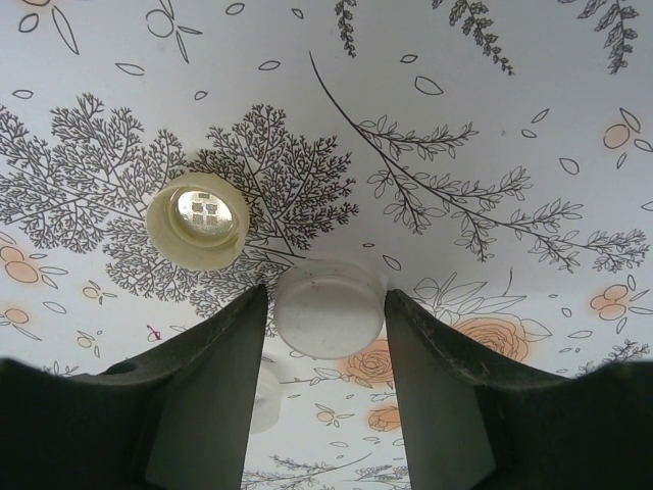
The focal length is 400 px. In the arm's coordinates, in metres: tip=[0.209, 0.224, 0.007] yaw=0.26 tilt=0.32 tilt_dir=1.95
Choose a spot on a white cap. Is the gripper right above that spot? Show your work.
White cap: at (329, 310)
Spot straight below the gripper: (323, 295)
Offset right in the picture ~ 0.002 m
Offset up in the picture ~ 0.000 m
Picture right, in the arm's axes = (cos(yaw), sin(yaw)) = (cos(0.26), sin(0.26)) = (0.966, 0.257)
Picture up, in the arm's axes = (-sin(yaw), cos(yaw)) = (-0.257, 0.966)
Move = offset right * picture right + offset up * picture up = 0.002 * (0.966, 0.257) + 0.000 * (-0.257, 0.966) = (0.002, 0.001) m
Goal = tip + move = (0.209, 0.224) + (0.002, 0.001) = (0.211, 0.225) m
Distance to move = sqrt(0.002**2 + 0.001**2) = 0.002 m
Lined up (within 0.02 m)? 0.002 < 0.02, so yes
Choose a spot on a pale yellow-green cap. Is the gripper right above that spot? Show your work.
Pale yellow-green cap: at (197, 219)
Spot straight below the gripper: (323, 295)
Offset right in the picture ~ -0.041 m
Offset up in the picture ~ 0.032 m
Picture right, in the arm's axes = (cos(yaw), sin(yaw)) = (cos(0.26), sin(0.26)) = (0.966, 0.257)
Picture up, in the arm's axes = (-sin(yaw), cos(yaw)) = (-0.257, 0.966)
Move = offset right * picture right + offset up * picture up = -0.041 * (0.966, 0.257) + 0.032 * (-0.257, 0.966) = (-0.048, 0.020) m
Goal = tip + move = (0.209, 0.224) + (-0.048, 0.020) = (0.161, 0.244) m
Distance to move = sqrt((-0.048)**2 + 0.020**2) = 0.052 m
Lined up (within 0.02 m)? 0.052 >= 0.02, so no
